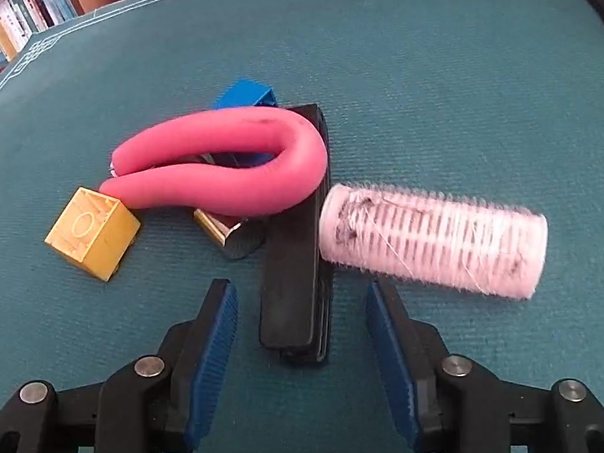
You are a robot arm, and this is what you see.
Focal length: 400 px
Input: If this image were displayed normally, would the pink hair roller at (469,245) show up on the right or left half?
Output: Right.
Input: If the frame were rotated by two half-turns, where would the yellow toy block at (93,230) sit relative to the bent pink foam curler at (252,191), left or right?
Output: Left.
Input: Suppose this picture is shown in an ordinary, unmirrored preview. Does the yellow toy block at (93,230) appear on the left or right side of the pink hair roller?
Output: Left.
